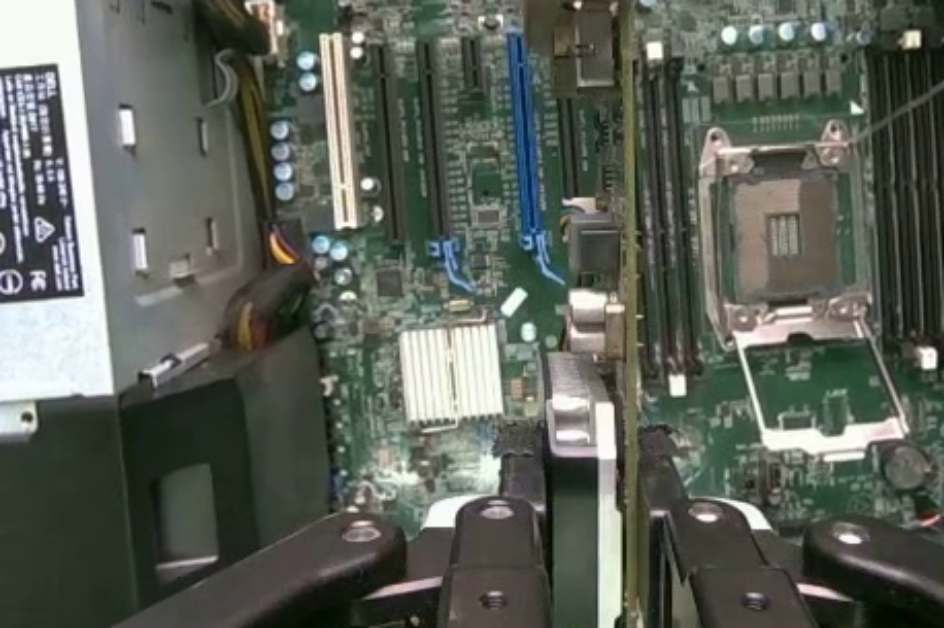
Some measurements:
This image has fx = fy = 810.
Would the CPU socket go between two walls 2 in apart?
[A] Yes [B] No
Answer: B
